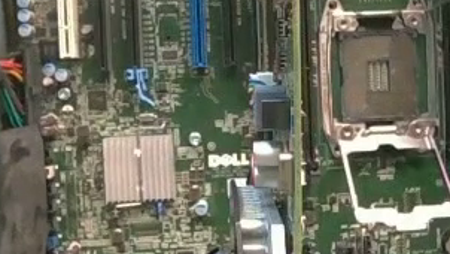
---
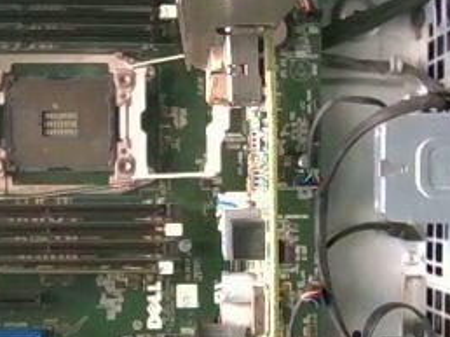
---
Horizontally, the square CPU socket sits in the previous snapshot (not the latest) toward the right.
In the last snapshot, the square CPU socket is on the left.
